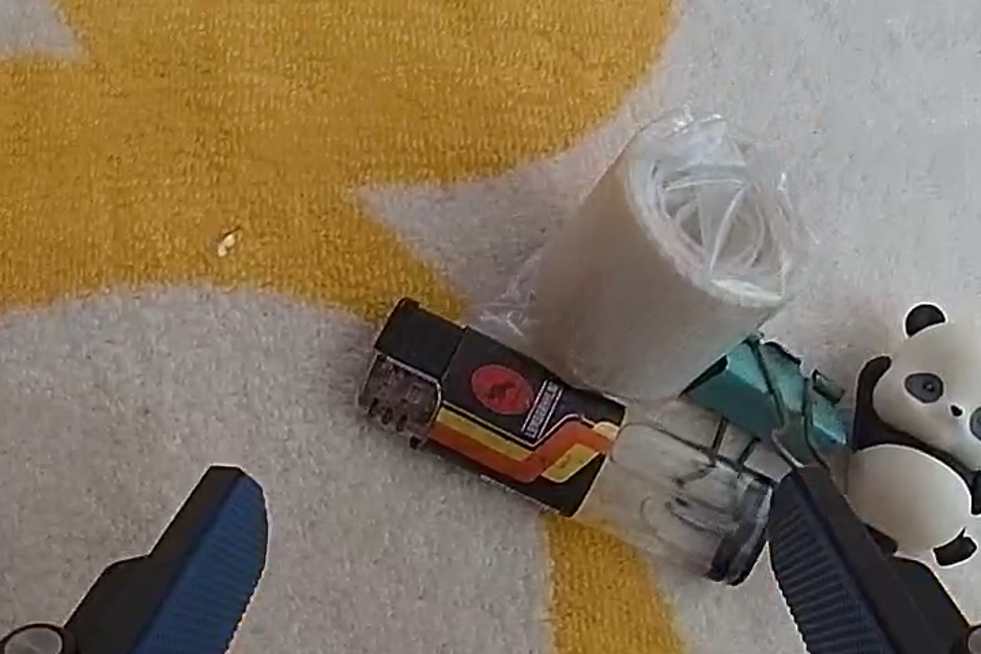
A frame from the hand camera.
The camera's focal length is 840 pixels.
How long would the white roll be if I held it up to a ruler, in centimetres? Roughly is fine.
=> 5 centimeters
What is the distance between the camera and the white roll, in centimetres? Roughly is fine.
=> 12 centimeters
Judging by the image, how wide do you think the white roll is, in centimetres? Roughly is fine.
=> 3 centimeters
